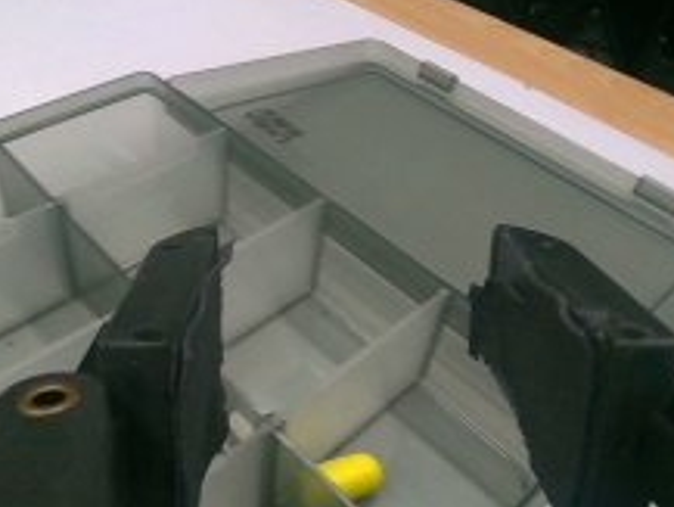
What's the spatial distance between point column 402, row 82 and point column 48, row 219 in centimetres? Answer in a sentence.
I'd say 19.7 cm.

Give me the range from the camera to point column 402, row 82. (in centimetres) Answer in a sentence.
It's roughly 33.3 cm from the lens.

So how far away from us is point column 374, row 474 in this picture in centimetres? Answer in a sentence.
The depth is 17.8 cm.

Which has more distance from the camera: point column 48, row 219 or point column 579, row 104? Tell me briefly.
Probably point column 579, row 104.

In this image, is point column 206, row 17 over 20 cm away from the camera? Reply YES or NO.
YES

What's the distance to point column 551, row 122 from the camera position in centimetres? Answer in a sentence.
It's about 33.2 cm away.

